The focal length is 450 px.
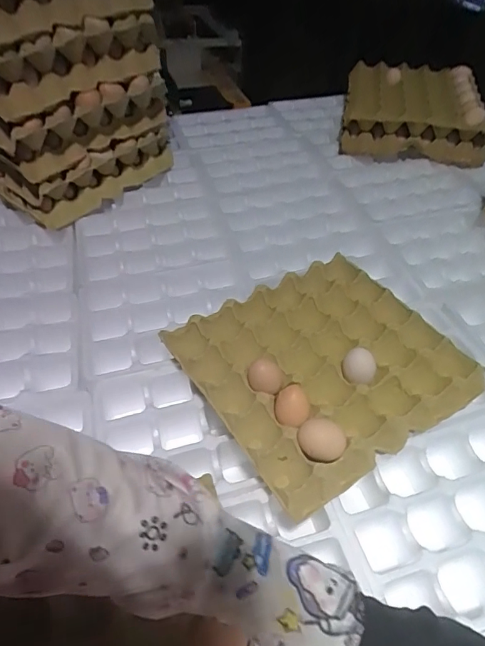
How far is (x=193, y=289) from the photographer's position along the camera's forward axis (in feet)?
2.246

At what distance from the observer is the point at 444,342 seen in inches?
21.50

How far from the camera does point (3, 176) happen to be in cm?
83.8

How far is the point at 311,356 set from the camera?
0.563m

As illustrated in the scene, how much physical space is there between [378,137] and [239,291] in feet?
1.731

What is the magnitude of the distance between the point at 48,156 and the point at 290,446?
619mm

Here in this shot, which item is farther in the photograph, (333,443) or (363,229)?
(363,229)

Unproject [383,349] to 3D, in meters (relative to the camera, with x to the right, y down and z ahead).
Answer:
(0.173, 0.033, 0.548)

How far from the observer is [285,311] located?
591mm

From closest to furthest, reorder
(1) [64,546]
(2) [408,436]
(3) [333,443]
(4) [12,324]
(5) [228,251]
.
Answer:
(1) [64,546], (3) [333,443], (2) [408,436], (4) [12,324], (5) [228,251]

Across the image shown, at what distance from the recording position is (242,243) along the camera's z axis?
2.490 ft

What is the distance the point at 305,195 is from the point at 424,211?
0.226 metres

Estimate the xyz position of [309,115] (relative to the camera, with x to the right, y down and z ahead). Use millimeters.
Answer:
(180, -553, 1234)

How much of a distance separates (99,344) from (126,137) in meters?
0.455

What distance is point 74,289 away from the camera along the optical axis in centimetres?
69.0

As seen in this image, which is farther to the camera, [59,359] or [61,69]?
[61,69]

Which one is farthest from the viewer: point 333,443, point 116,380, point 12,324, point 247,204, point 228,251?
point 247,204

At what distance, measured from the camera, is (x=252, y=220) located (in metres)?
0.826

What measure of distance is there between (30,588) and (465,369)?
18.69 inches

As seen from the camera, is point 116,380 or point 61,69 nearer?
point 116,380

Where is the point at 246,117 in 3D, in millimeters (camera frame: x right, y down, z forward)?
(12, -534, 1207)

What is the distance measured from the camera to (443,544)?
42.1cm

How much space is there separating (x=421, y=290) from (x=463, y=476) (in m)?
0.297
